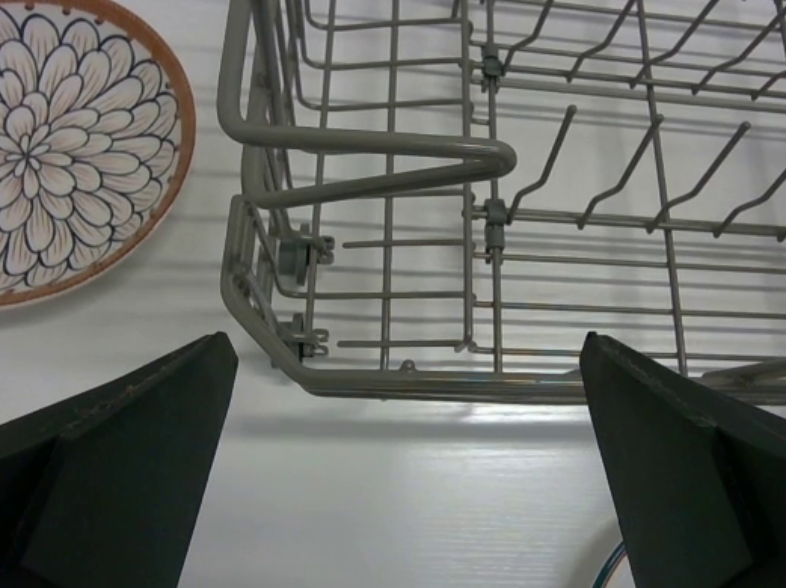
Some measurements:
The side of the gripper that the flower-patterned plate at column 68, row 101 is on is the left.
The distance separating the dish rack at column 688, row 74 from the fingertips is 38.5 centimeters.
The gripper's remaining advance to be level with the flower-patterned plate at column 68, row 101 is 24.4 centimeters.
